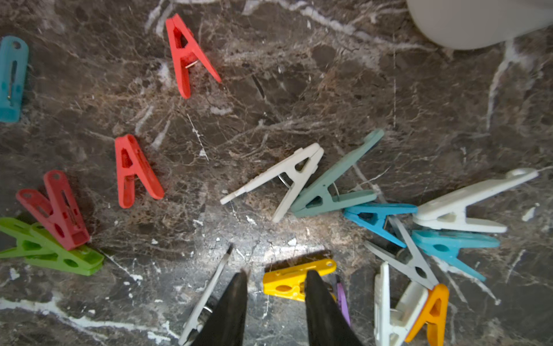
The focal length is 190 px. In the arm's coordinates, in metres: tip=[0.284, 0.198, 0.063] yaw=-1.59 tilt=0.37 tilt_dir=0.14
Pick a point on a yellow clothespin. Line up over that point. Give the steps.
Yellow clothespin: at (287, 279)
Spot straight below the gripper: (280, 234)
Offset right in the picture ≈ 0.006 m
Offset up in the picture ≈ -0.028 m
Picture right, in the arm's axes = (cos(yaw), sin(yaw)) = (cos(-1.59), sin(-1.59)) = (-0.019, -1.000)
Picture up, in the arm's axes = (-sin(yaw), cos(yaw)) = (1.000, -0.019)
Move = offset right × picture right + offset up × picture up = 0.006 × (-0.019, -1.000) + (-0.028) × (1.000, -0.019) = (-0.028, -0.005) m
Goal = tip + move = (0.284, 0.198) + (-0.028, -0.005) = (0.256, 0.193) m
Distance to move = √((-0.028)² + (-0.005)²) = 0.028 m
Lined up to begin with (within 0.02 m)? 0.028 ≥ 0.02, so no
